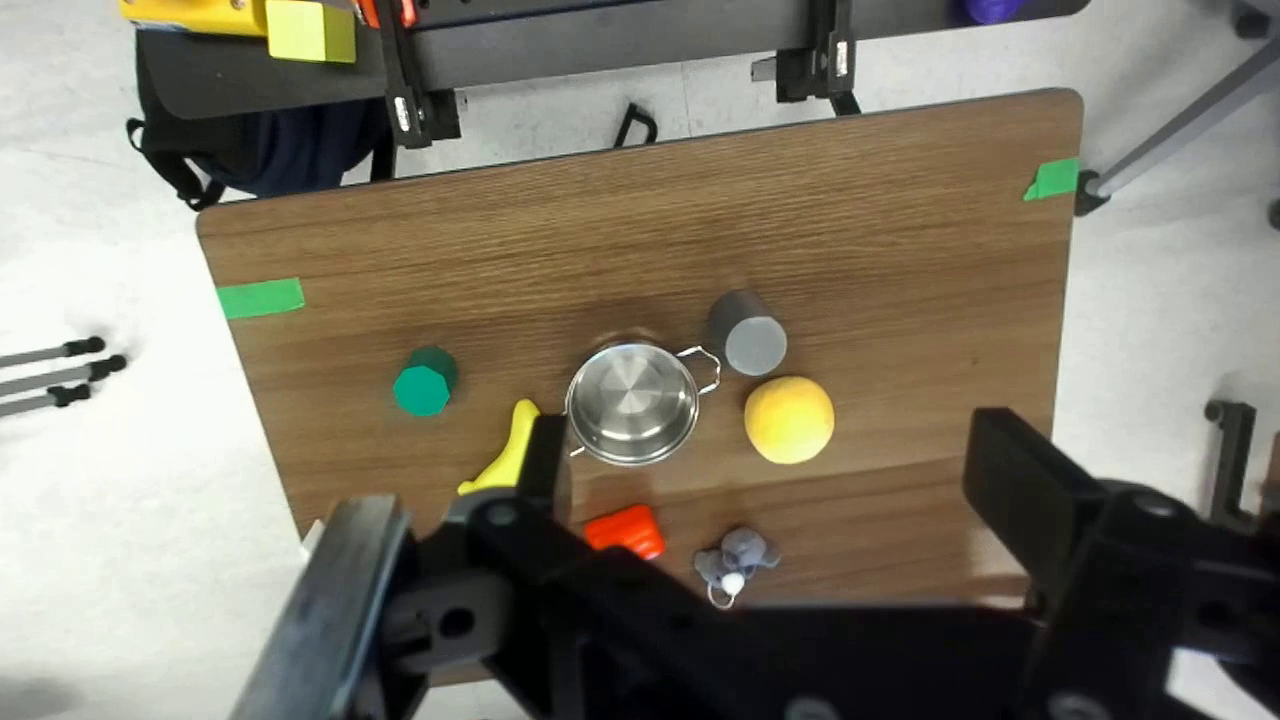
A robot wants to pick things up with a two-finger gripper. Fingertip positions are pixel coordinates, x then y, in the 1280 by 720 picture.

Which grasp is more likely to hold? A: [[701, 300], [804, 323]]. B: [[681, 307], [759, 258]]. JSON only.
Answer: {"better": "A", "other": "misses"}

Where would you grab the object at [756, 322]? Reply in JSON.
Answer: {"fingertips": [[708, 353], [786, 310]]}

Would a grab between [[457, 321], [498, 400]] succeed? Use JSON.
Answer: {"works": false, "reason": "misses"}

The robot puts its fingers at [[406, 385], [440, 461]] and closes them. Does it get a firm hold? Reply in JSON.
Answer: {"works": false, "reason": "finger_hits_object"}

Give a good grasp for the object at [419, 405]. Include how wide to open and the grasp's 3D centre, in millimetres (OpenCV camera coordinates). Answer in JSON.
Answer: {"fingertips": [[394, 356], [467, 392]], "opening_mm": 59, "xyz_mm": [-160, 9, 555]}

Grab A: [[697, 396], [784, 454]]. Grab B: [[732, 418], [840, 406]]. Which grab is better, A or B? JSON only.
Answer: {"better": "B", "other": "slips"}

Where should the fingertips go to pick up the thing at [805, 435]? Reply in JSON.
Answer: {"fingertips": [[737, 440], [837, 388]]}

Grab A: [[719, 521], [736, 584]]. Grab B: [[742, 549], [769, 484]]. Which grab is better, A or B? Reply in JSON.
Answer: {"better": "A", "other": "finger_hits_object"}

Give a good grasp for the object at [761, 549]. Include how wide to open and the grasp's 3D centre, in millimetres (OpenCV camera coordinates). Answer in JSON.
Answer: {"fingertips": [[700, 585], [761, 519]], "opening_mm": 83, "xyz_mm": [74, 163, 629]}

